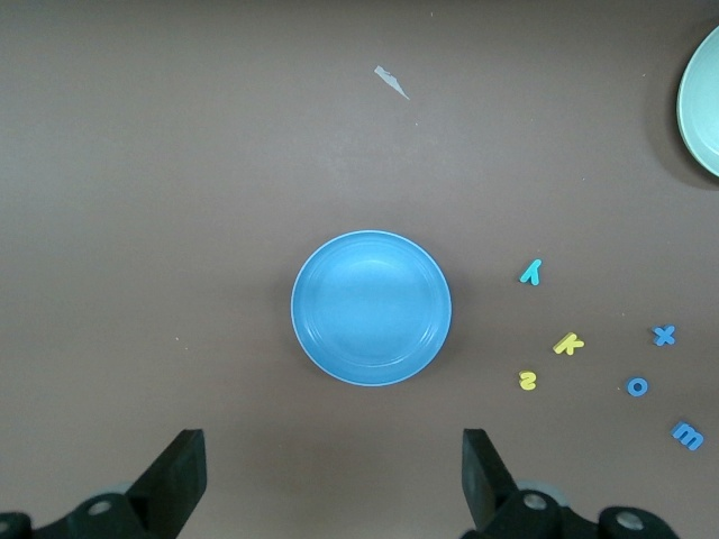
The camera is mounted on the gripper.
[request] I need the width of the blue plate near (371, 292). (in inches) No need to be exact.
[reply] 8 inches.
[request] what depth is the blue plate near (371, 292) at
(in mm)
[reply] 553 millimeters.
